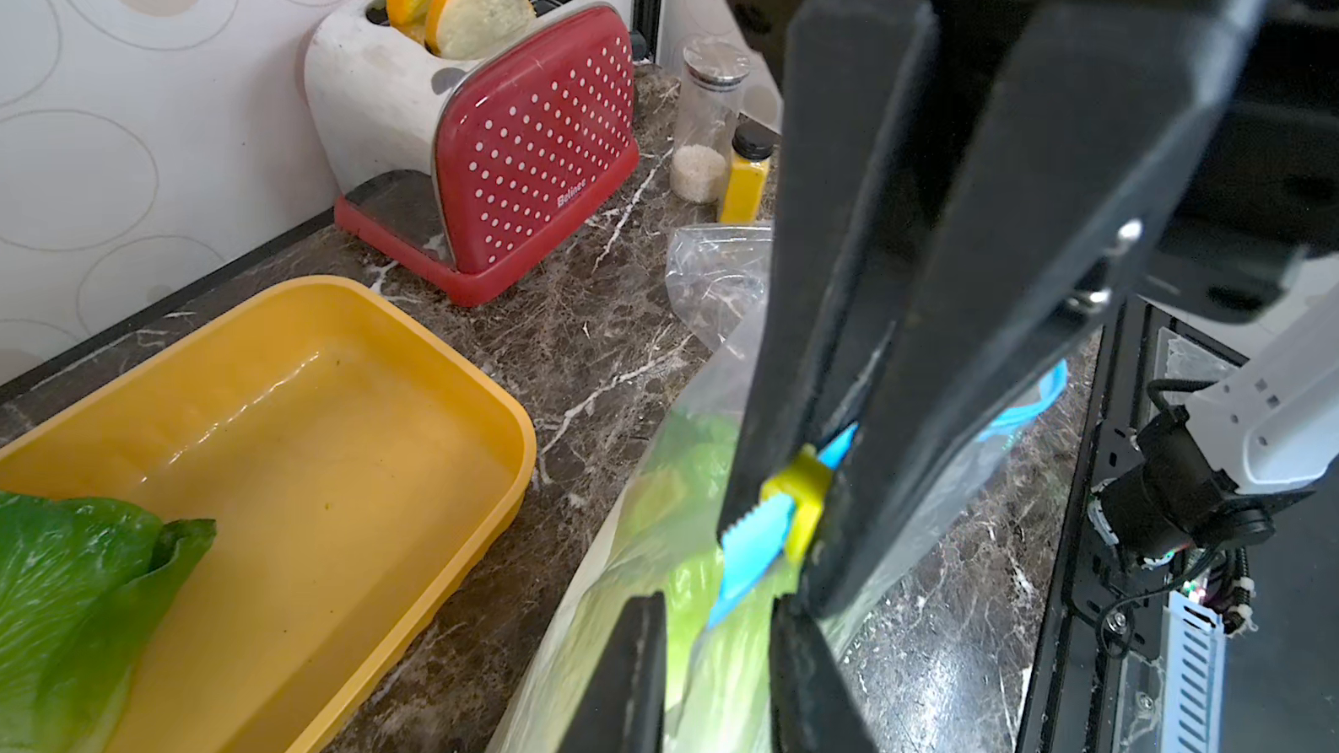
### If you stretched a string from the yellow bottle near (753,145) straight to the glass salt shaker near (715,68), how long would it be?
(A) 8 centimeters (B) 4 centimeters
A

